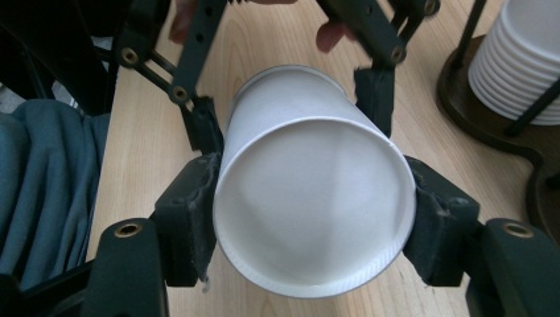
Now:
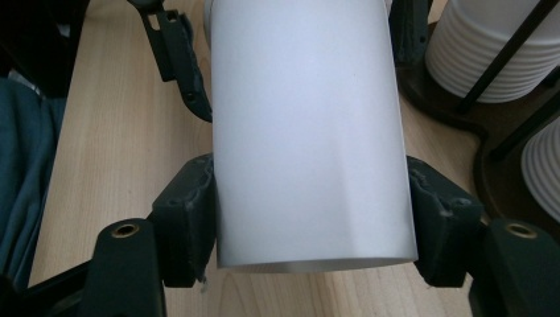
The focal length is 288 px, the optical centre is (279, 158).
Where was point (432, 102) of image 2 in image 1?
[477, 124]
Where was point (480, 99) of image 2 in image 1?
[534, 122]
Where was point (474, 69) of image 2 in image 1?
[527, 91]
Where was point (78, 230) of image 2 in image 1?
hidden
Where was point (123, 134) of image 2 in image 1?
[162, 154]
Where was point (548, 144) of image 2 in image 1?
out of view
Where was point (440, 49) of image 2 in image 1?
[487, 69]
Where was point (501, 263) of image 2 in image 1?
on the gripper
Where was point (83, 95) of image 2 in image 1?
[125, 116]
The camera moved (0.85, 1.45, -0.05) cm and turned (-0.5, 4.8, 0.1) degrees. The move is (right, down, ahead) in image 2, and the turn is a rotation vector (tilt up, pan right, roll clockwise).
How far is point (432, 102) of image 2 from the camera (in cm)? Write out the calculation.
In image 1: (477, 124)
Lens distortion: small
With the camera's turn undone = (477, 124) rotated by (0.5, -4.8, -0.1) degrees = (443, 123)
Parallax in y = 123 − 102 = 21 px
Pixels from centre = 123 − 158 = -35 px
Depth = (focal length × move down − pixels from centre × move ahead) / parallax = (288 × 1.45 − (-35) × (-0.05)) / 21 = (417.6 − 1.75) / 21 = 415.85 / 21 = 19.8 cm
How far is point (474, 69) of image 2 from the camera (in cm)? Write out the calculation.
In image 1: (527, 91)
Lens distortion: small
With the camera's turn undone = (527, 91) rotated by (0.5, -4.8, -0.1) degrees = (488, 92)
Parallax in y = 92 − 69 = 23 px
Pixels from centre = 92 − 158 = -66 px
Depth = (focal length × move down − pixels from centre × move ahead) / parallax = (288 × 1.45 − (-66) × (-0.05)) / 23 = (417.6 − 3.3) / 23 = 414.3 / 23 = 18.0 cm
